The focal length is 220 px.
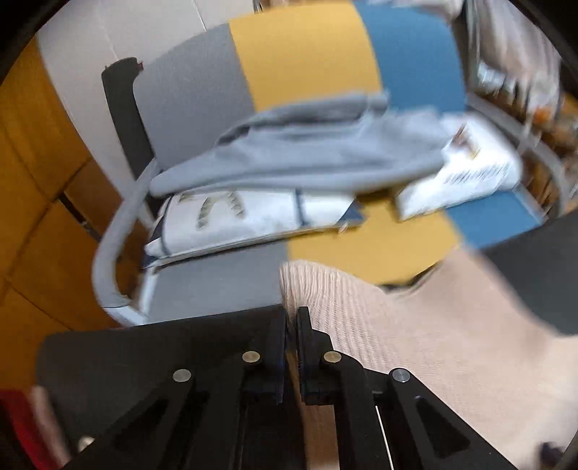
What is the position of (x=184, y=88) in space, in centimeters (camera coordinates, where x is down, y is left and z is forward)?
(-49.4, 31.3, 48.4)

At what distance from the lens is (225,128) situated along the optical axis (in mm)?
491

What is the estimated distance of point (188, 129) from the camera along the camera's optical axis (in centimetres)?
57.4

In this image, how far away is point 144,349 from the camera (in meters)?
0.145

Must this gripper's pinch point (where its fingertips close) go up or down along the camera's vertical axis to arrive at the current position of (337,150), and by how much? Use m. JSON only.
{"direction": "up", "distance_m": 0.246}

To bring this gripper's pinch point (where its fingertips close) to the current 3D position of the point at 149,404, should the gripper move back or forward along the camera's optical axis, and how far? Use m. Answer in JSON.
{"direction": "back", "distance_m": 0.087}

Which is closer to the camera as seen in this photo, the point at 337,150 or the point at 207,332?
the point at 207,332

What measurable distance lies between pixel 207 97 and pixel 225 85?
0.066m

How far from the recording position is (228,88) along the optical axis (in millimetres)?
499

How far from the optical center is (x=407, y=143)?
405 millimetres

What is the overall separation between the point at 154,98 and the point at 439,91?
950 millimetres

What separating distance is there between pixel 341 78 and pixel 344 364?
2.272ft

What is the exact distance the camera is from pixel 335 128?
0.448 metres

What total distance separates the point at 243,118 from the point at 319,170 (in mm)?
336

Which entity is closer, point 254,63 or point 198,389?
point 198,389

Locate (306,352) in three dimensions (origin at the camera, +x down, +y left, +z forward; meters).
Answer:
(0.038, -0.007, 0.078)

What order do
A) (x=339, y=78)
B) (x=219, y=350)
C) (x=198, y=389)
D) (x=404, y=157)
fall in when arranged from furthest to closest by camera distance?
(x=339, y=78) > (x=404, y=157) > (x=219, y=350) > (x=198, y=389)

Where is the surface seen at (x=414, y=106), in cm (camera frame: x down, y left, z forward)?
(-47.3, -41.3, 52.0)

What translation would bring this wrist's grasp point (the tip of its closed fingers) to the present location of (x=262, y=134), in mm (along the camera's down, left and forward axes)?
(-294, 56, 312)

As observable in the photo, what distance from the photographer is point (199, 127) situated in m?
0.572

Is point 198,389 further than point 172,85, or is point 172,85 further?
point 172,85

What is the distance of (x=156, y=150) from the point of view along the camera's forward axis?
0.508 meters

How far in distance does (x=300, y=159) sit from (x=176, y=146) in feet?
1.137

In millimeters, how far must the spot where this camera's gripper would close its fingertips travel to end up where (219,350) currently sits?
61

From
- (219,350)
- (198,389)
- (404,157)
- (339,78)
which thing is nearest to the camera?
(198,389)

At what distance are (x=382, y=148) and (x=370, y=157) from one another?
4.2cm

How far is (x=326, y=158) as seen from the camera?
424mm
